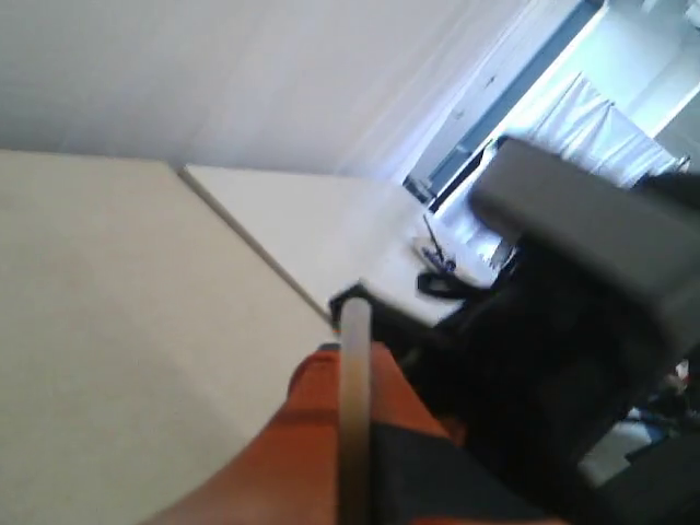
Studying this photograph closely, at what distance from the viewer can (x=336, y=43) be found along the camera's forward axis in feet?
3.884

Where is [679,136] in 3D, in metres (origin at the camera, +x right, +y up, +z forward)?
(2.410, 0.742, 3.959)

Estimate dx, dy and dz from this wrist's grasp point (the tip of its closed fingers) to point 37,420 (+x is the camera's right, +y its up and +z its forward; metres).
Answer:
(-0.254, -0.116, 0.321)

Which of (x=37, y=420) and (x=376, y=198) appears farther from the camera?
(x=376, y=198)

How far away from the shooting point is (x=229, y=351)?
0.664 meters

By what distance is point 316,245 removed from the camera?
1090 millimetres

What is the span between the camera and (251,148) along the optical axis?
1.217 m

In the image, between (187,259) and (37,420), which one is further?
(187,259)

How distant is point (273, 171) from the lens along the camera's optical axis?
1.307 metres

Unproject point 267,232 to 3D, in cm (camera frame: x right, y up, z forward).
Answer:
(-14.9, 1.0, 98.4)

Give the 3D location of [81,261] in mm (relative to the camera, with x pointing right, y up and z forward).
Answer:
(-308, -28, 626)

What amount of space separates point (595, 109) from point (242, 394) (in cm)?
268.9

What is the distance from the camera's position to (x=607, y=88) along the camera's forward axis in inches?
160.59

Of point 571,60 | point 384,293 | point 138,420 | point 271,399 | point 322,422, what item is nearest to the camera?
point 322,422

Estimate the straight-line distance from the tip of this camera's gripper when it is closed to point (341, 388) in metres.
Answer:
0.027

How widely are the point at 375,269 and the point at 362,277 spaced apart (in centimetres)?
9.0

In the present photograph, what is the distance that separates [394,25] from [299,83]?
304 millimetres

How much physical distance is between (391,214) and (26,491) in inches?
54.00

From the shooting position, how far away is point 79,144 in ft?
2.839

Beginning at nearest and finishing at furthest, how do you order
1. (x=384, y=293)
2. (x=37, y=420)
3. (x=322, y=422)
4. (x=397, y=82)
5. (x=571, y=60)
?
(x=322, y=422) < (x=37, y=420) < (x=384, y=293) < (x=397, y=82) < (x=571, y=60)

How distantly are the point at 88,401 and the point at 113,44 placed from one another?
0.533 meters

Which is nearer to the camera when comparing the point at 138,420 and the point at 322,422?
the point at 322,422

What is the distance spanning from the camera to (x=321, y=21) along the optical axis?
43.01 inches

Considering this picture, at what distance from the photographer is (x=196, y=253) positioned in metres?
0.799

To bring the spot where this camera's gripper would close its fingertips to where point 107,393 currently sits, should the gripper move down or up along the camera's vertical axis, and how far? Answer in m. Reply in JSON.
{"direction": "down", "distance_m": 0.112}

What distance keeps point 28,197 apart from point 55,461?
36.3 cm

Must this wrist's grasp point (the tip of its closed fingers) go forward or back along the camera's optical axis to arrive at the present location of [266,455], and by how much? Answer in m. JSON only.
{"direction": "back", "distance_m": 0.046}
